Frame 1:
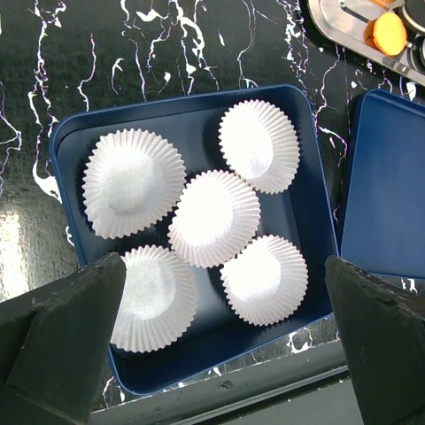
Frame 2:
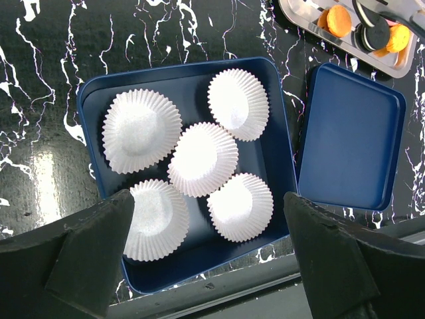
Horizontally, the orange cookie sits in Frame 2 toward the right.
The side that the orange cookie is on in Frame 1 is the right.
